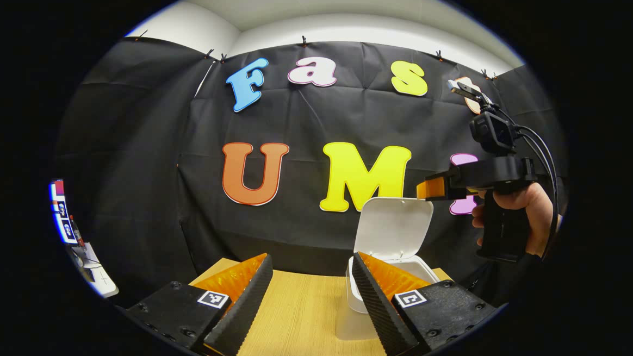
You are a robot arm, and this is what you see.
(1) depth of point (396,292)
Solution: I'd estimate 73 millimetres.
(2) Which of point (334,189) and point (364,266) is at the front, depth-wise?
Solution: Should be point (364,266).
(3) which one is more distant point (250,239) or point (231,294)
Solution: The farther one is point (250,239).
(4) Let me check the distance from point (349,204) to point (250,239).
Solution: Straight line: 438 millimetres.
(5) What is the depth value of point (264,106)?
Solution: The depth is 656 millimetres.
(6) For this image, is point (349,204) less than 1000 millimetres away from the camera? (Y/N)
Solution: Y
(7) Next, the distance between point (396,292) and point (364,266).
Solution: Around 41 millimetres.
